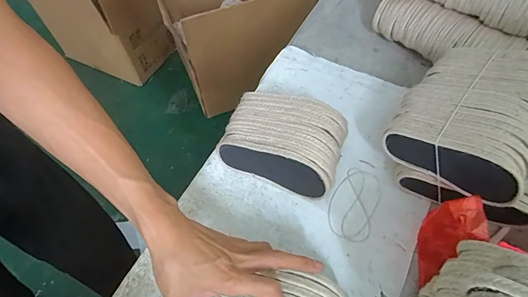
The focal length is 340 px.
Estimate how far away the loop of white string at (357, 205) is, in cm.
48.8
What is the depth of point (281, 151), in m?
0.472
